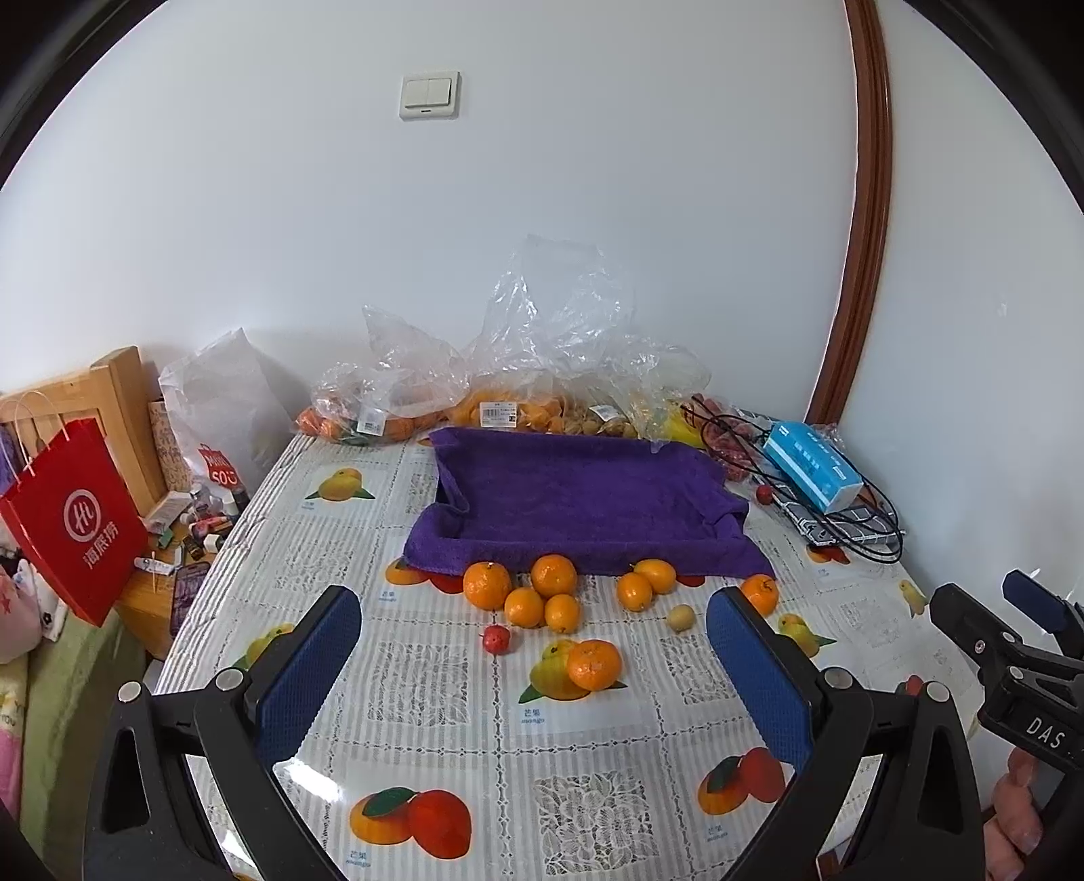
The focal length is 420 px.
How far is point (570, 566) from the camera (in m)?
0.366
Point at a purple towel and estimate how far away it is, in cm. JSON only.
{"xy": [608, 503], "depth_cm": 49.2}
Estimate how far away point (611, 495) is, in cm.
50.5
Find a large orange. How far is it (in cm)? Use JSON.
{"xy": [487, 582], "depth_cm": 34.0}
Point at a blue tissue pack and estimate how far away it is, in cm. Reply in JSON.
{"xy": [796, 448], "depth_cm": 52.9}
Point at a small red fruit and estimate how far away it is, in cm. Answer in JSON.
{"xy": [494, 640], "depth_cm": 30.9}
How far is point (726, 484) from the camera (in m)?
0.552
